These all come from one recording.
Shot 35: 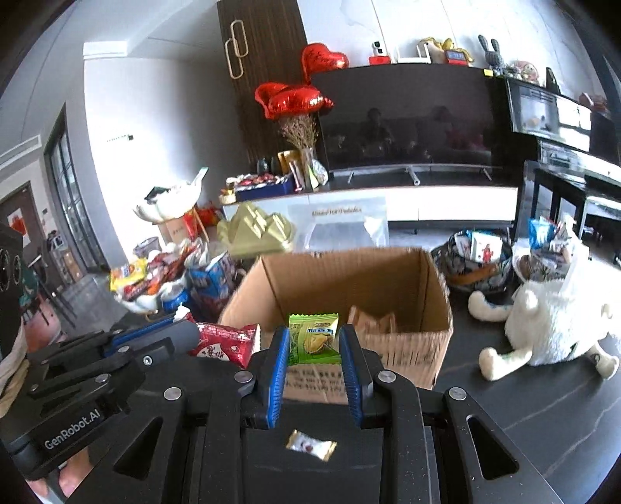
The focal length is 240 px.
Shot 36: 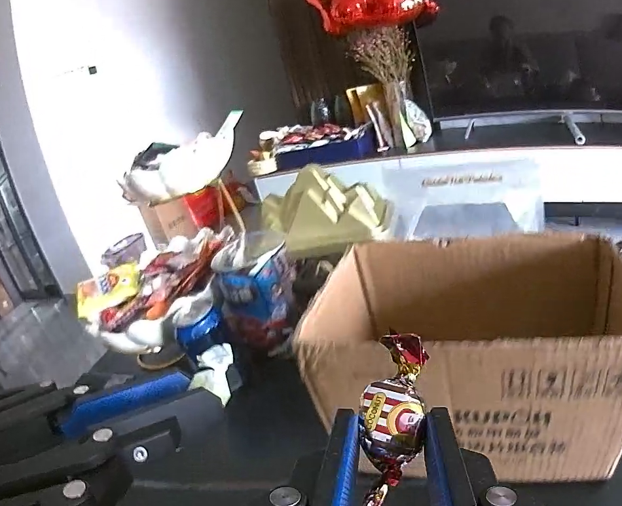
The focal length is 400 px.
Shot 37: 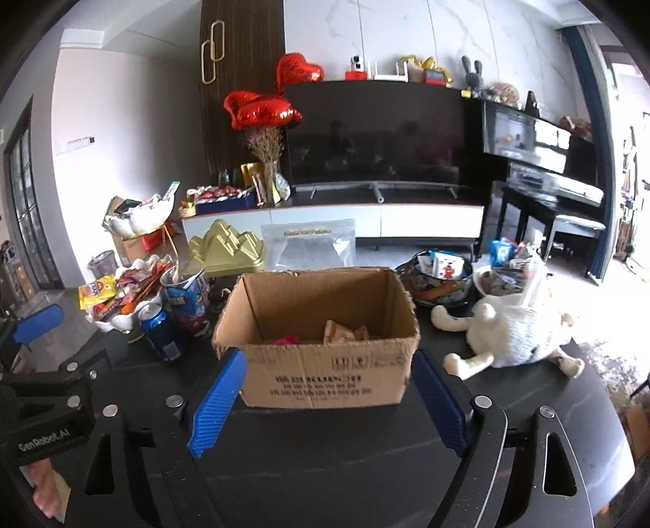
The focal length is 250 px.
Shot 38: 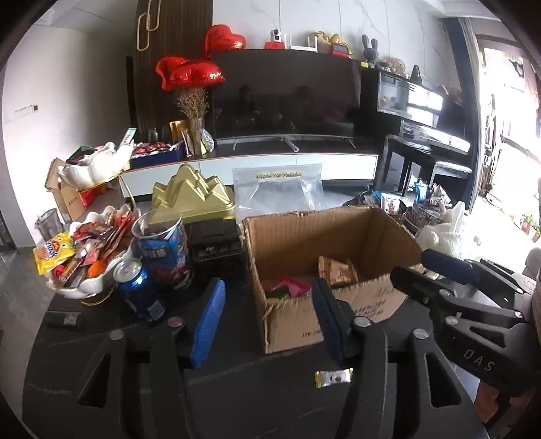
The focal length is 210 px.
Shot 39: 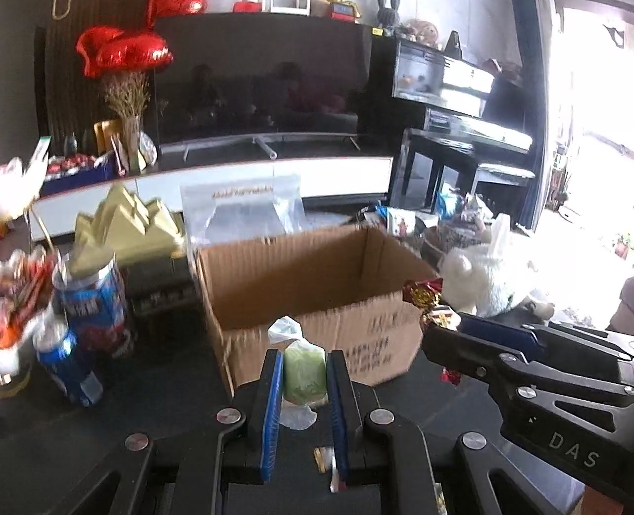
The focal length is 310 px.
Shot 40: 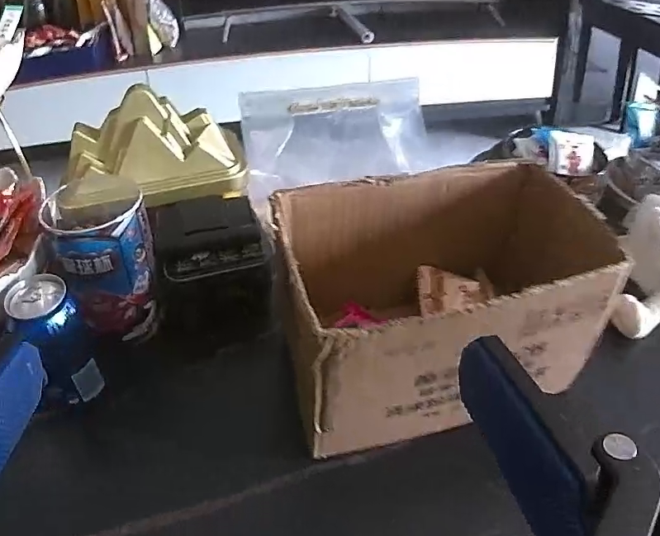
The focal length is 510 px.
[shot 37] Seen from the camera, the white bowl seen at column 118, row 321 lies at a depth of 36.0 cm.
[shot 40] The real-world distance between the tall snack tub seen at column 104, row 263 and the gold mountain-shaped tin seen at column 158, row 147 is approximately 15.3 cm.
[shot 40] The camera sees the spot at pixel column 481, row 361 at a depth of 11.3 cm.
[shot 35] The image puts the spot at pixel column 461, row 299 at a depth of 39.6 cm.
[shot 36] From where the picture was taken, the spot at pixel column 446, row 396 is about 22.9 cm away.
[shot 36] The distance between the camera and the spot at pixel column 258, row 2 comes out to 337.4 cm.
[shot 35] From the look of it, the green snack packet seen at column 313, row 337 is 12.4 cm from the camera.
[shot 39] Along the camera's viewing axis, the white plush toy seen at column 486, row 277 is 45.2 cm out.
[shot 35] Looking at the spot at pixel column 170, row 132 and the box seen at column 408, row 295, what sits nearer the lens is the box seen at column 408, row 295.
